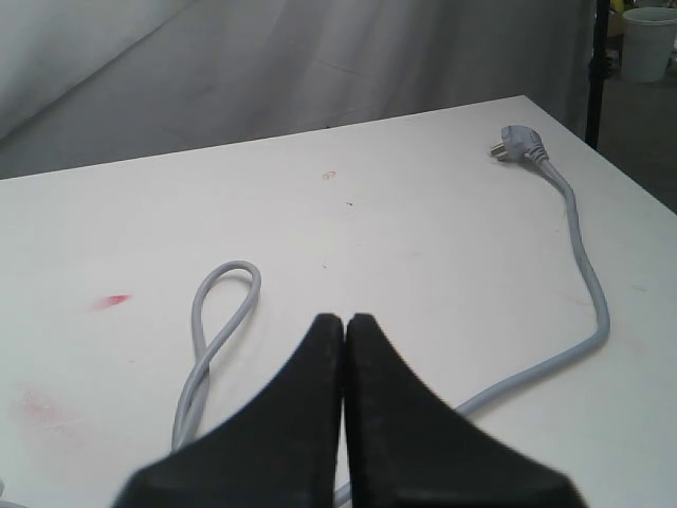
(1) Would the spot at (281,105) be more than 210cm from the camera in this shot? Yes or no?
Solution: No.
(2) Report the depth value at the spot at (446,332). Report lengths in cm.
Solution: Approximately 35.4cm.
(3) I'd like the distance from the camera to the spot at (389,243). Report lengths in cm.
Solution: Approximately 44.7cm.
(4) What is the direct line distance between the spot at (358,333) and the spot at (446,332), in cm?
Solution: Approximately 26.3cm.
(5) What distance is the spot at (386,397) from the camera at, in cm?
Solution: Approximately 8.0cm.
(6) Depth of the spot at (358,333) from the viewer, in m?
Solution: Approximately 0.105m.
